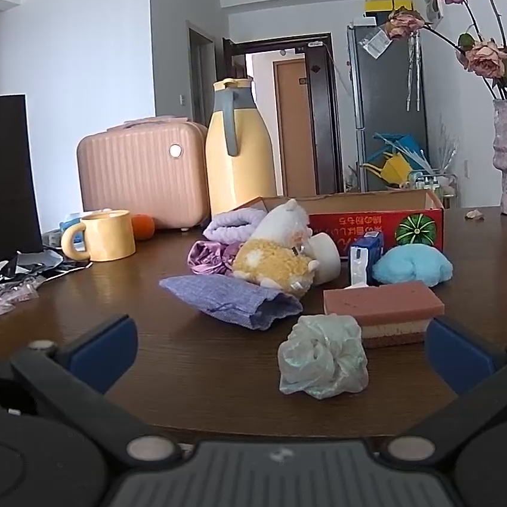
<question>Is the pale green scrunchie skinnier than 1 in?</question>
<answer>Nope.</answer>
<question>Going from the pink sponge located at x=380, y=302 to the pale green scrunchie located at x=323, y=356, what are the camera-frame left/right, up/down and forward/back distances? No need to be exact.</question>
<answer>Left 2 in, then down 1 in, then back 4 in.</answer>
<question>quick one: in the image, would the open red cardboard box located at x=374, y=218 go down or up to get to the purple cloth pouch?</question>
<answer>Down.</answer>
